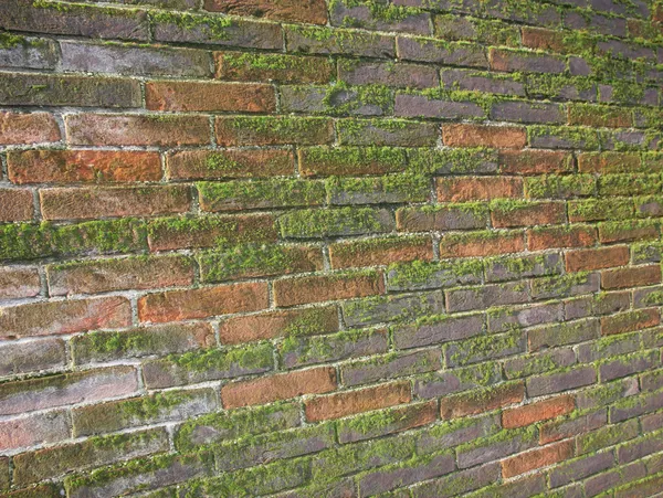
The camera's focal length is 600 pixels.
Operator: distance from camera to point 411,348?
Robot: Roughly 92.6 cm from the viewpoint.
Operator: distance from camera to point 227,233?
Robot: Roughly 83.5 cm from the viewpoint.
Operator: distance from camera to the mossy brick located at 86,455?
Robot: Roughly 77.8 cm from the viewpoint.
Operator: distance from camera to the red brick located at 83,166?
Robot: Roughly 77.7 cm from the viewpoint.
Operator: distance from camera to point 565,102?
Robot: Roughly 104.8 cm from the viewpoint.
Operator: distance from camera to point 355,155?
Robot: Roughly 90.1 cm from the viewpoint.
